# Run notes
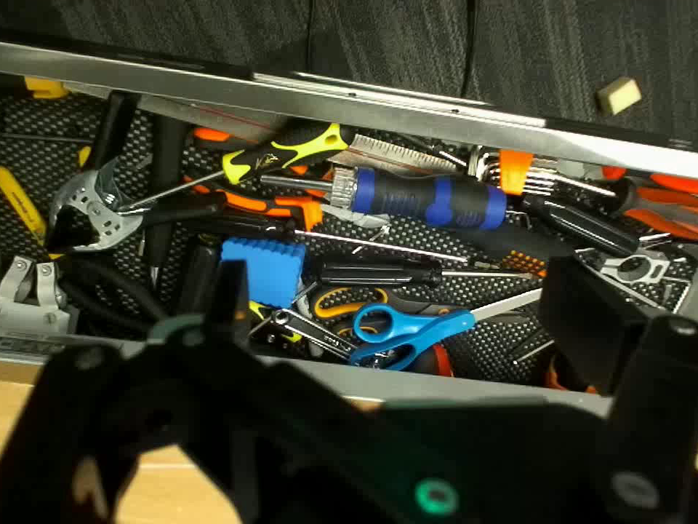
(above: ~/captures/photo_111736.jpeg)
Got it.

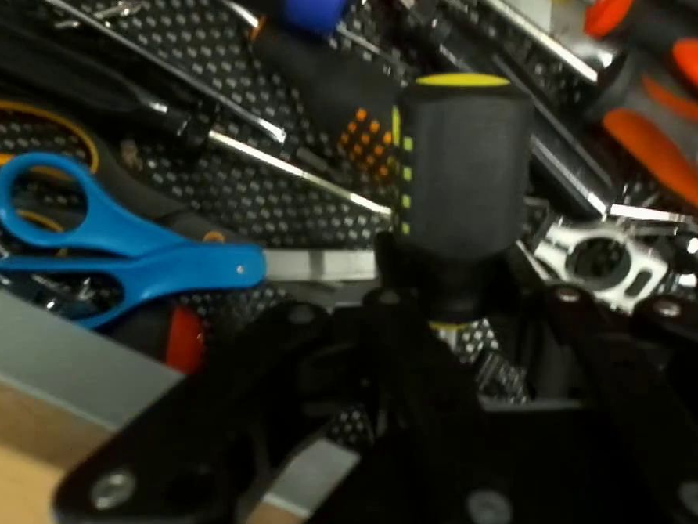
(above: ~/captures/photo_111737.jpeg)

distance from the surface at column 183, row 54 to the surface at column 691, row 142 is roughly 231 millimetres
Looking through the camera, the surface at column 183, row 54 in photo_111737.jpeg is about 250 millimetres away.
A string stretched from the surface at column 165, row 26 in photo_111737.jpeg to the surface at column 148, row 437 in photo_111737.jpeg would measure 210 millimetres.
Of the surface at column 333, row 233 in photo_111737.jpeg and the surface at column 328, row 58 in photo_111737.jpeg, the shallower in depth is the surface at column 328, row 58 in photo_111737.jpeg.
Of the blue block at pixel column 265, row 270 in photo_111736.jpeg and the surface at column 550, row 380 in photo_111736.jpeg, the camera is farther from the surface at column 550, row 380 in photo_111736.jpeg.
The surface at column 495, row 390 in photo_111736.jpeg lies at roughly 517 millimetres from the camera.
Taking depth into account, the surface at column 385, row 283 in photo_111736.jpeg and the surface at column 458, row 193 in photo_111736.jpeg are 101 millimetres apart.
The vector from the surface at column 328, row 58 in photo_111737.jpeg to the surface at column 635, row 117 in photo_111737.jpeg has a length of 147 millimetres.
